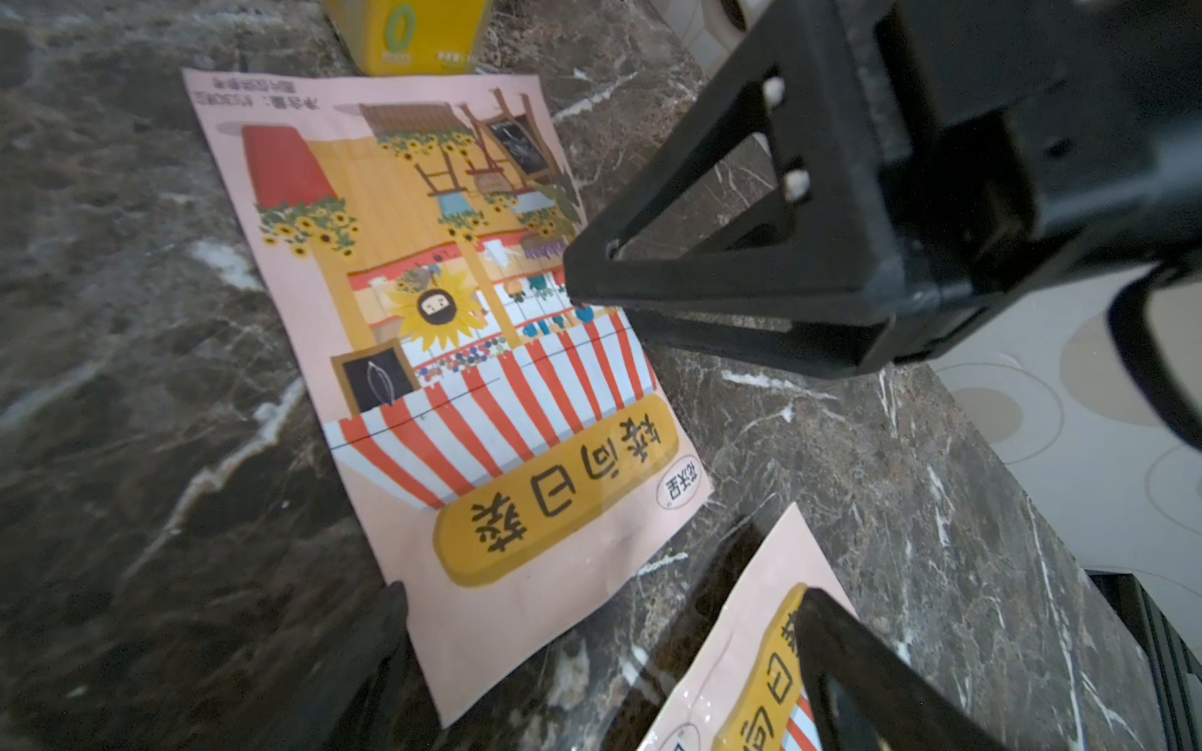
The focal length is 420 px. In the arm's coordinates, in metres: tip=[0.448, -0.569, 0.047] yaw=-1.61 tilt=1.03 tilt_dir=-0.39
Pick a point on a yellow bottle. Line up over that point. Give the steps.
Yellow bottle: pixel (402, 37)
Where the gripper would land: (547, 611)
Gap right in the image ≈ -0.071 m
Gap up in the image ≈ 0.161 m
Image right, in the arm's axes = (cos(yaw), sin(yaw)) = (cos(-1.61), sin(-1.61)) = (-0.039, -0.999)
Image up, in the arm's axes = (-sin(yaw), cos(yaw)) = (0.999, -0.039)
Move = gap right × image right + gap up × image up = -0.071 × (-0.039, -0.999) + 0.161 × (0.999, -0.039) = (0.164, 0.065) m
Target = tip + move = (0.448, -0.569) + (0.164, 0.065) = (0.612, -0.504) m
Length of the move = √(0.164² + 0.065²) = 0.176 m
Lined up already (within 0.02 m)? 0.176 ≥ 0.02, so no
